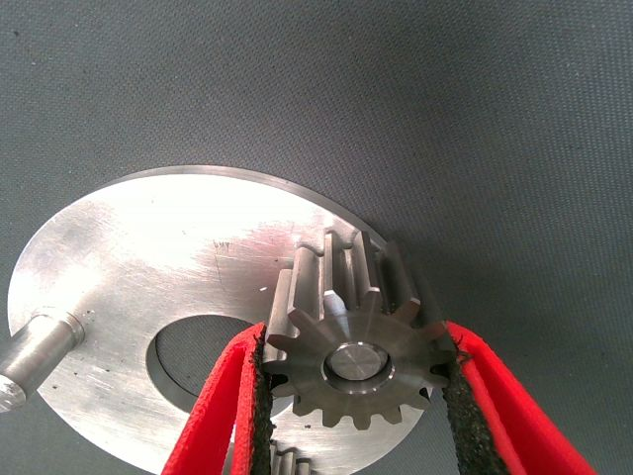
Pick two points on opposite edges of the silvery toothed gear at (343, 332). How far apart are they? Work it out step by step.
Real size ≈ 4.8 cm
Edges: (299, 249), (393, 423)
Size in pixels = √((393 − 299)² + (423 − 249)²) = 198 px
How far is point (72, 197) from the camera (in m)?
0.097
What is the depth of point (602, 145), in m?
0.087
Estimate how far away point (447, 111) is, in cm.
8.4
